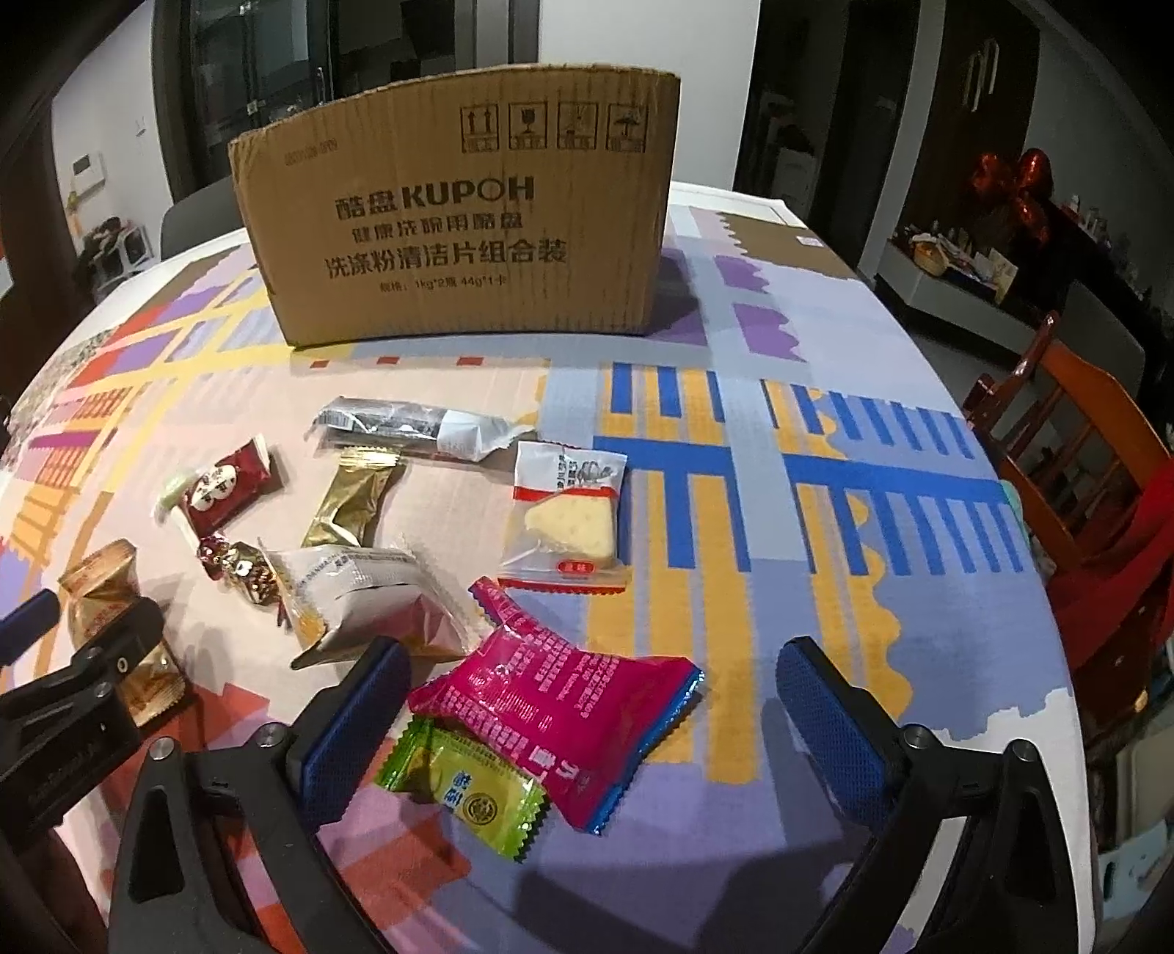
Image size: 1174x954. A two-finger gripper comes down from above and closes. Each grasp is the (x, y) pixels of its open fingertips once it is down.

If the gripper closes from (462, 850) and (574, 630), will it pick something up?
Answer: Yes

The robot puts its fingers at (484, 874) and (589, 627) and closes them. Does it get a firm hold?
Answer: Yes

